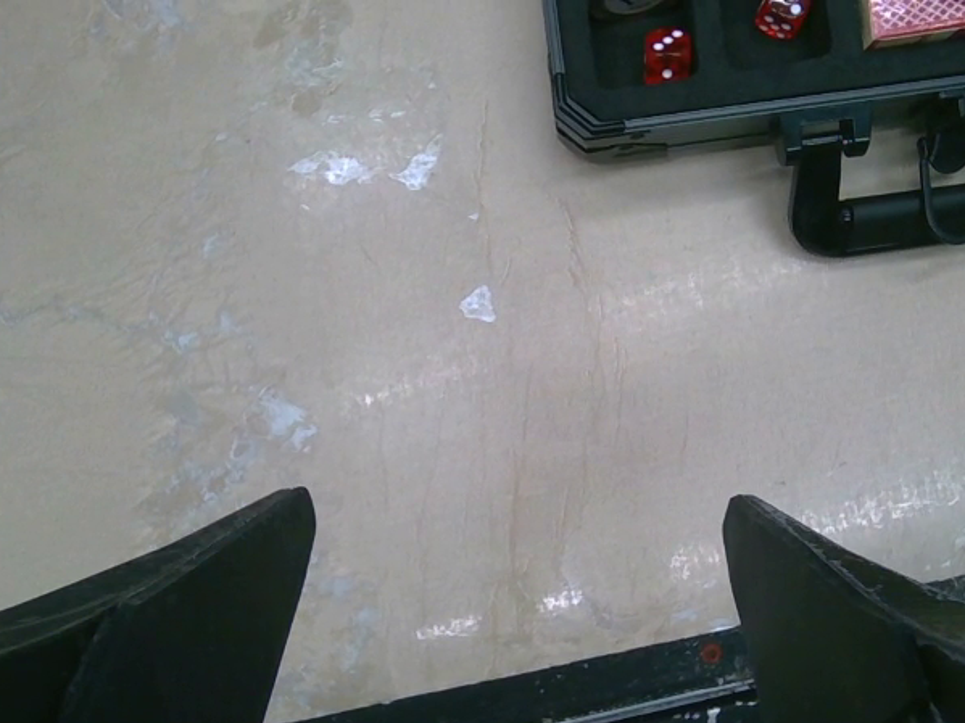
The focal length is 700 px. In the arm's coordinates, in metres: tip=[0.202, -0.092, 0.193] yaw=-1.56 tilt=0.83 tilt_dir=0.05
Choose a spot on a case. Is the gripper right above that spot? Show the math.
Case: at (801, 92)
Where the gripper would land: (551, 435)
Offset right in the picture ≈ 0.099 m
Offset up in the picture ≈ 0.140 m
Picture right, in the arm's axes = (cos(yaw), sin(yaw)) = (cos(-1.56), sin(-1.56)) = (0.011, -1.000)
Picture up, in the arm's axes = (-sin(yaw), cos(yaw)) = (1.000, 0.011)
Move = offset right · picture right + offset up · picture up = 0.099 · (0.011, -1.000) + 0.140 · (1.000, 0.011) = (0.141, -0.097) m
Target = tip + move = (0.202, -0.092) + (0.141, -0.097) = (0.343, -0.189) m
Length of the move = √(0.141² + (-0.097)²) = 0.171 m
Lined up (within 0.02 m)? 0.171 ≥ 0.02, so no
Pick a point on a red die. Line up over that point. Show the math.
Red die: at (669, 49)
Where the gripper would land: (551, 435)
Offset right in the picture ≈ 0.048 m
Offset up in the picture ≈ 0.158 m
Picture right, in the arm's axes = (cos(yaw), sin(yaw)) = (cos(-1.56), sin(-1.56)) = (0.011, -1.000)
Picture up, in the arm's axes = (-sin(yaw), cos(yaw)) = (1.000, 0.011)
Move = offset right · picture right + offset up · picture up = 0.048 · (0.011, -1.000) + 0.158 · (1.000, 0.011) = (0.159, -0.046) m
Target = tip + move = (0.202, -0.092) + (0.159, -0.046) = (0.361, -0.138) m
Length of the move = √(0.159² + (-0.046)²) = 0.166 m
Already lined up (within 0.02 m)? 0.166 ≥ 0.02, so no
